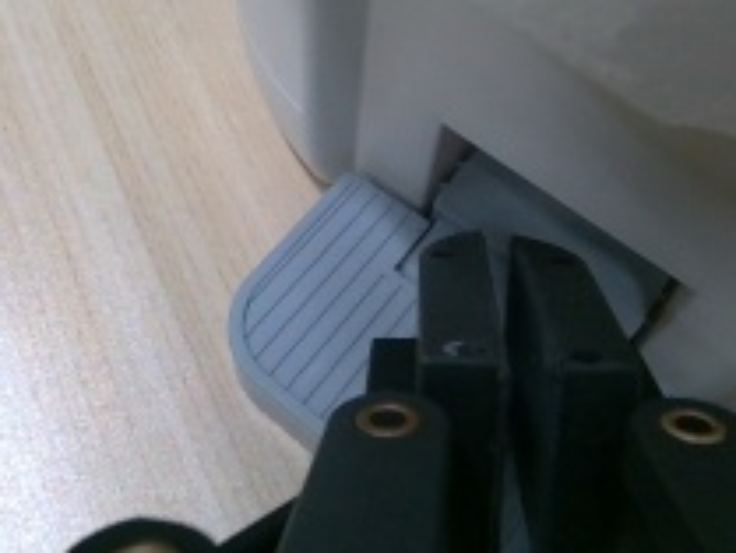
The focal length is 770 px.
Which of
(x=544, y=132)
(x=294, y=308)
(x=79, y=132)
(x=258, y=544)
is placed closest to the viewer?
(x=258, y=544)

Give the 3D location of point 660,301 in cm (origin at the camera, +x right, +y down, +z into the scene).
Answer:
(3.6, 0.3, 9.1)

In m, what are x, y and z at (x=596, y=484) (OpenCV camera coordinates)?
(0.022, 0.020, 0.072)

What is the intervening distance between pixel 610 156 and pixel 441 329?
0.101 feet

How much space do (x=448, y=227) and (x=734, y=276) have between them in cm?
4.3

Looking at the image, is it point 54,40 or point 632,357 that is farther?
point 54,40

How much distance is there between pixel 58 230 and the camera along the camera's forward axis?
5.06 inches

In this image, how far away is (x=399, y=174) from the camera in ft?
0.385

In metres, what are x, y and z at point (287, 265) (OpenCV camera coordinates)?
(-0.012, -0.002, 0.115)

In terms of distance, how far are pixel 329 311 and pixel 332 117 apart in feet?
0.092

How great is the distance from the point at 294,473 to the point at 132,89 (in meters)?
0.077

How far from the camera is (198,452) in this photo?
0.114 m

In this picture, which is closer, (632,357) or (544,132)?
(632,357)

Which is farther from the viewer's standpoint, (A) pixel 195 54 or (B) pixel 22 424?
(A) pixel 195 54

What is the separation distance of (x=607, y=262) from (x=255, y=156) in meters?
0.069

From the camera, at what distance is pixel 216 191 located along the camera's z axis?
0.440 feet

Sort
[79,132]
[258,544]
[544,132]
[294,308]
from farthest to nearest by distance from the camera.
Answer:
[79,132], [294,308], [544,132], [258,544]

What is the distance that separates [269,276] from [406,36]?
41 millimetres

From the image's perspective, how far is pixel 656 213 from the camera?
0.091m

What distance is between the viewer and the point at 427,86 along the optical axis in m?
0.098

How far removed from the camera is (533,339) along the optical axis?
0.079 meters

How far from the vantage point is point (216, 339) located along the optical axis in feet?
0.401

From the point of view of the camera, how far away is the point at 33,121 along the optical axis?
0.451ft
